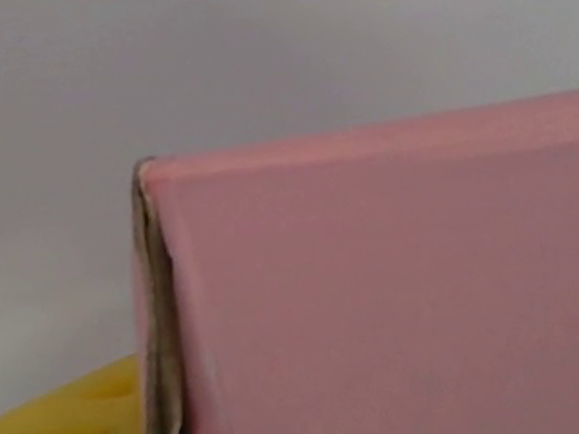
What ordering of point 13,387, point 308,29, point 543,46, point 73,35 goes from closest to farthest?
point 13,387 → point 73,35 → point 308,29 → point 543,46

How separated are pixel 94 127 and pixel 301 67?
11.1 centimetres

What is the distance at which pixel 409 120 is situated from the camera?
1.178 ft

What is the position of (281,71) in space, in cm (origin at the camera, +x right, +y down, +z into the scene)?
(-0.4, -6.9, 33.4)

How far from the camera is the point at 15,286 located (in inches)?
9.66

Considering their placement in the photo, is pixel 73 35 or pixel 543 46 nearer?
pixel 73 35

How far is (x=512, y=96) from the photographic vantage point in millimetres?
405

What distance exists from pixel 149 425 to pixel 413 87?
321 mm

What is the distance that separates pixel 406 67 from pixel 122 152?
0.166 meters

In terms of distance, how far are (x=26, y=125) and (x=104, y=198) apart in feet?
0.137

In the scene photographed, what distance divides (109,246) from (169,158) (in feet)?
0.152

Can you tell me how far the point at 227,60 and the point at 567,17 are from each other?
0.800ft

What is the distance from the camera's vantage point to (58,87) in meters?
0.276

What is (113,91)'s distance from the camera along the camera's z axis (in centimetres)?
28.8

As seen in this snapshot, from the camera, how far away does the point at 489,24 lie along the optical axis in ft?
1.374

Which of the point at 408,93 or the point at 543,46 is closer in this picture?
the point at 408,93

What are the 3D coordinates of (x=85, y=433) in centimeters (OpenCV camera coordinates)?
(-2.1, 2.2, 7.2)

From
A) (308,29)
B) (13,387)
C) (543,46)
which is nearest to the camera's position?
(13,387)

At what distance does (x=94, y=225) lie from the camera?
0.267 meters

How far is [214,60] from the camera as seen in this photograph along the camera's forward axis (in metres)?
0.318

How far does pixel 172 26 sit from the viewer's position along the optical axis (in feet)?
1.024

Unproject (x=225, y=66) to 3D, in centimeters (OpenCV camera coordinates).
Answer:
(-2.9, -6.9, 32.0)
